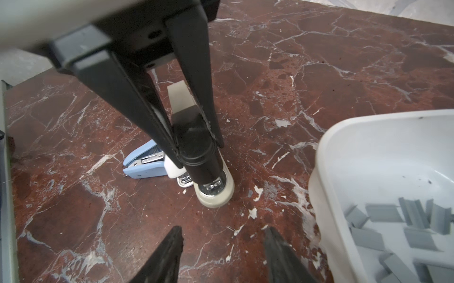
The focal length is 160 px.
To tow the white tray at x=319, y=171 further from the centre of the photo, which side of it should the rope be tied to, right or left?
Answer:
Right.
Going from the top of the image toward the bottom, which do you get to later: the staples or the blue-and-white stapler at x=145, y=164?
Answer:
The staples.
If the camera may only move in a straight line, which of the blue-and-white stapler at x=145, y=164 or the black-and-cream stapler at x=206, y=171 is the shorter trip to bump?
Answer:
The black-and-cream stapler.
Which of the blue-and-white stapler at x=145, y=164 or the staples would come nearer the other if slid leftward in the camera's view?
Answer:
The staples.
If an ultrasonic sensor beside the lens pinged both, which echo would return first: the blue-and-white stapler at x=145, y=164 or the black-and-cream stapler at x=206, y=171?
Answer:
The black-and-cream stapler.
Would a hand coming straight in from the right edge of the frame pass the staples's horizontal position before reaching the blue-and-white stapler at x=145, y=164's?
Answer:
Yes.
